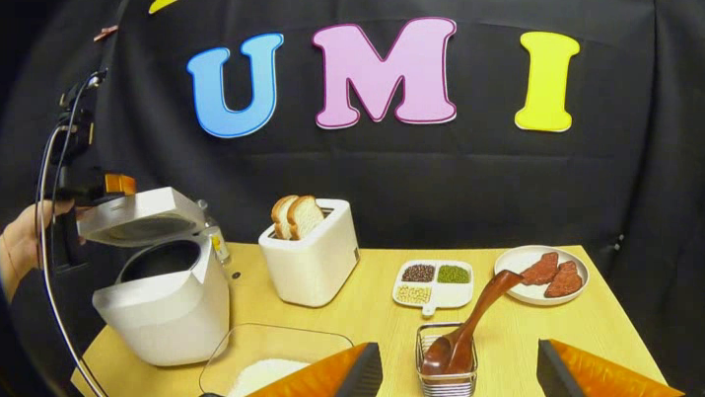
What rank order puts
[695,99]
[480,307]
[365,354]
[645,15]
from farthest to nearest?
1. [645,15]
2. [695,99]
3. [480,307]
4. [365,354]

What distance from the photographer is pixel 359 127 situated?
0.79 metres

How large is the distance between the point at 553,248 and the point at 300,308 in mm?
570

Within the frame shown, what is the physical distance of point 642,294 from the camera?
0.59 meters

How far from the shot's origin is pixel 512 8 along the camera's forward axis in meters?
0.58

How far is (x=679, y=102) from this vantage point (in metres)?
0.45

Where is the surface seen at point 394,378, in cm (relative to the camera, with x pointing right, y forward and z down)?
(4.1, 40.2, 30.2)

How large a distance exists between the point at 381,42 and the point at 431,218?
0.54m

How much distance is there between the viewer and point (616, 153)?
63.2cm

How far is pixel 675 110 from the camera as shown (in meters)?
0.47

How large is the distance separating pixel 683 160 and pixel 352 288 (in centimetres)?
90.2

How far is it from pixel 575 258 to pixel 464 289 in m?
0.26

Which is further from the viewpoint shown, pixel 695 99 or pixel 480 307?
pixel 695 99

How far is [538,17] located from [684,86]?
0.45 m

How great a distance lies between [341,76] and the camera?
29.57 inches

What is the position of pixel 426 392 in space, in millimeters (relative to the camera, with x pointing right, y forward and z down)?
(74, 335, 286)

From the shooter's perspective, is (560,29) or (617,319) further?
(560,29)

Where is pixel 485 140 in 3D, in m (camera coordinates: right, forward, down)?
(0.321, 0.722, -0.166)

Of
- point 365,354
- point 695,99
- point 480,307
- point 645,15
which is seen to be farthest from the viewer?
point 645,15

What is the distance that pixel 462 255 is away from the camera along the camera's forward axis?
2.280ft

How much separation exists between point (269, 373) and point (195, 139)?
0.79m

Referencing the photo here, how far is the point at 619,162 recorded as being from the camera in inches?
25.08
